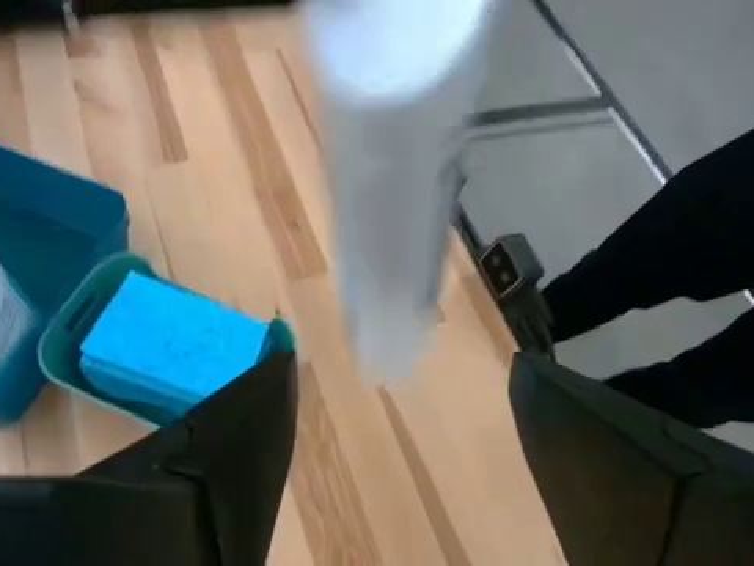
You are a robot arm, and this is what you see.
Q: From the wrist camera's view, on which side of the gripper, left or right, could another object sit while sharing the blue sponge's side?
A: Left.
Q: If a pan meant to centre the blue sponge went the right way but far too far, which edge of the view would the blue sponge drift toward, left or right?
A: Right.
